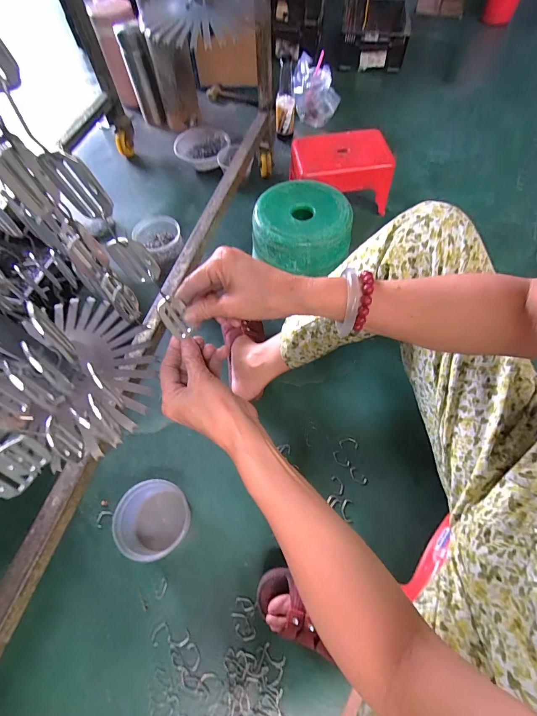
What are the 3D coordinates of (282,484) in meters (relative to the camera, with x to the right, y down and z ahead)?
(0.012, 0.109, 0.291)

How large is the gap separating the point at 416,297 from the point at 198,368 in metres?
0.215

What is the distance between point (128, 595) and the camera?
1.788 feet

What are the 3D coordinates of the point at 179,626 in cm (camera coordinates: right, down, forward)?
(-13.8, 41.8, 52.4)

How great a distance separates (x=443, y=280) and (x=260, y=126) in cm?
82.9

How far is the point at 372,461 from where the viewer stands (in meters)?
0.635

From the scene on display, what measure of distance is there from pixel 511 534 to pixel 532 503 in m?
0.038

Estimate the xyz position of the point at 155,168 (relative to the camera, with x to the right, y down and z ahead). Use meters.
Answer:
(-0.354, -0.595, 1.056)

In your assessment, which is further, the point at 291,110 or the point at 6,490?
the point at 291,110

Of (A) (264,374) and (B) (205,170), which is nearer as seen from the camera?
(A) (264,374)

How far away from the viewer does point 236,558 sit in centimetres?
56.9

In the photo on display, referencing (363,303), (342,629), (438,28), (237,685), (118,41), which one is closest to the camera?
(342,629)

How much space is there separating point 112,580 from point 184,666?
0.560 feet

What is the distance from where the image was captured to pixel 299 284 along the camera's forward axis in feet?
0.974

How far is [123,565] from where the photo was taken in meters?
0.562

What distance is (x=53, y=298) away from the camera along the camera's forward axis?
0.426 m

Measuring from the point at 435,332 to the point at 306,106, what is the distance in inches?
43.58

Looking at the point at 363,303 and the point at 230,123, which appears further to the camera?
the point at 230,123

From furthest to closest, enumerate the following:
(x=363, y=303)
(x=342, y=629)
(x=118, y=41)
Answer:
(x=118, y=41), (x=363, y=303), (x=342, y=629)

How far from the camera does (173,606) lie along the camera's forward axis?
53.5cm

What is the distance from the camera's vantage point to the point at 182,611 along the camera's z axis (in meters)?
0.532

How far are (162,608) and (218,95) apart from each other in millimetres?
1461

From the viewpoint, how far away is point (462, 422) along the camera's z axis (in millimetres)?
420
